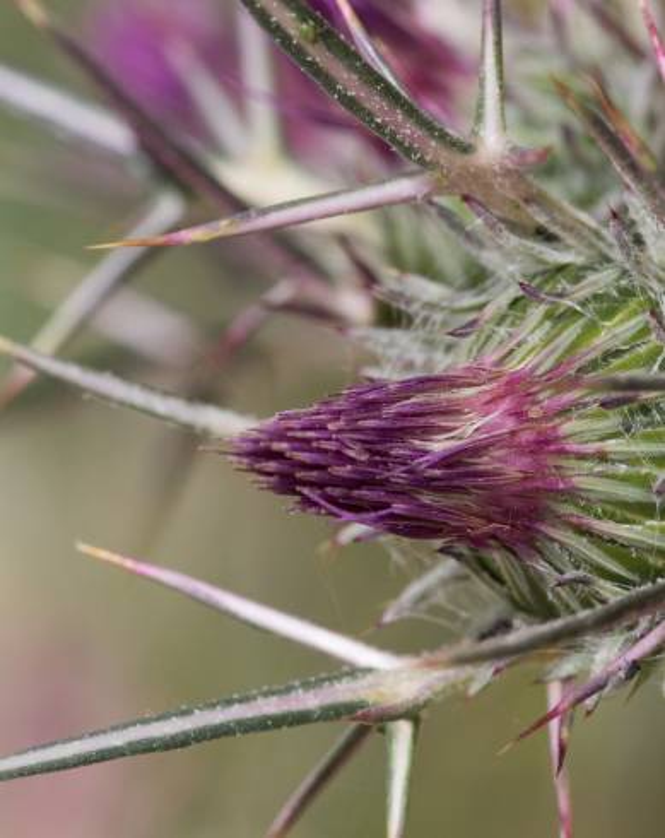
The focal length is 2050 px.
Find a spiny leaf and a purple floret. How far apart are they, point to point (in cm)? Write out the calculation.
Spiny leaf: pixel (294, 211), depth ≈ 10.0 cm
Purple floret: pixel (424, 454), depth ≈ 9.8 cm
Gap across the image ≈ 1.3 cm
Depth gap = 10.0 − 9.8 = 0.2 cm
Total distance = √(gap across the image² + depth gap²) = √(1.3² + 0.2²) = 1.3 cm
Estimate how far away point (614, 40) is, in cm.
13.1
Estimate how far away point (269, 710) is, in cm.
9.7
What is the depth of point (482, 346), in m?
0.10
